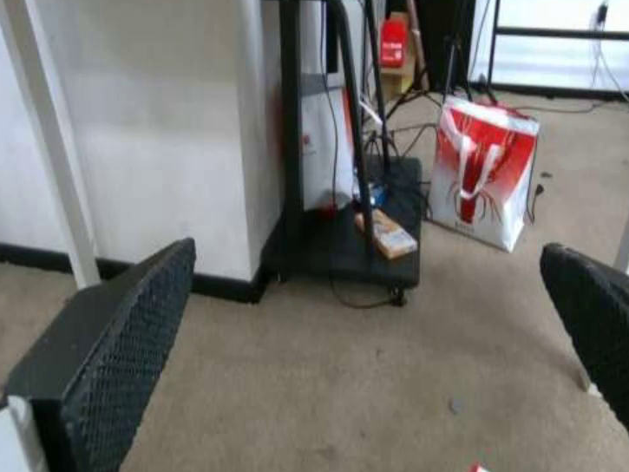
1. Which is closest to the camera between the spot at pixel 36,16 and the spot at pixel 616,144?
The spot at pixel 36,16
2. Which is closest to the camera between the spot at pixel 563,201 and the spot at pixel 478,88?
The spot at pixel 563,201
3. Which is closest to the camera between the spot at pixel 232,359 and the spot at pixel 288,301?
The spot at pixel 232,359
